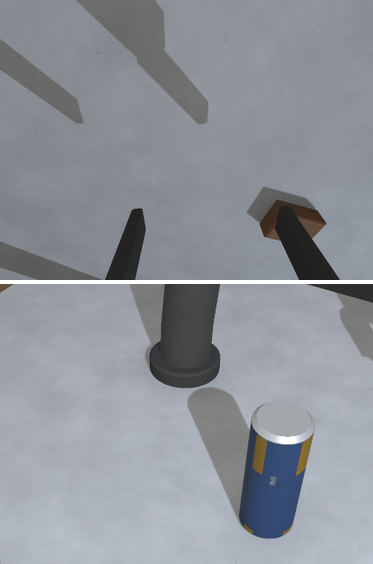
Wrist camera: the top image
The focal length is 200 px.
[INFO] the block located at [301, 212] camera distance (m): 0.181
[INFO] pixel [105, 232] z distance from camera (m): 0.216
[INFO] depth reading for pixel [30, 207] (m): 0.201
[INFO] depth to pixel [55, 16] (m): 0.121
